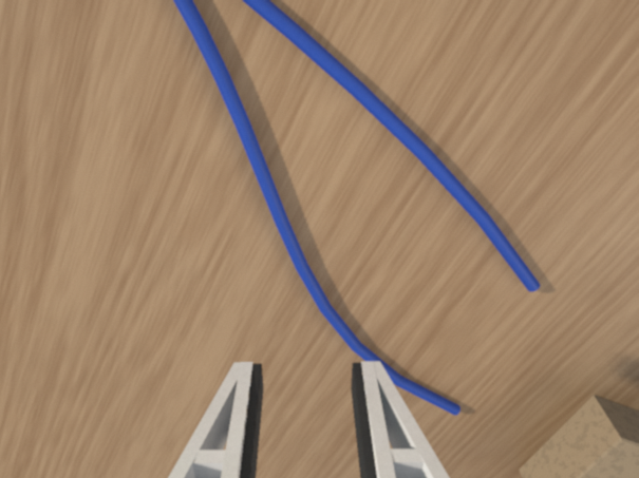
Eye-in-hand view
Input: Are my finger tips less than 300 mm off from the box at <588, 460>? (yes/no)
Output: Yes.
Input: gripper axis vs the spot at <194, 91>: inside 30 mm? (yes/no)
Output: No.
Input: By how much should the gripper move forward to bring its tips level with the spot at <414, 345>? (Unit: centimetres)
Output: 7.5 cm.
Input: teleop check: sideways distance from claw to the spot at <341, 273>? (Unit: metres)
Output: 0.014 m to the right.
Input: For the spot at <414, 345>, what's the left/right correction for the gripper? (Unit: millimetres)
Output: 48 mm to the right.
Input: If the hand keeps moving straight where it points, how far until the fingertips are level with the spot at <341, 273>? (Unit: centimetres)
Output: 7.7 cm.
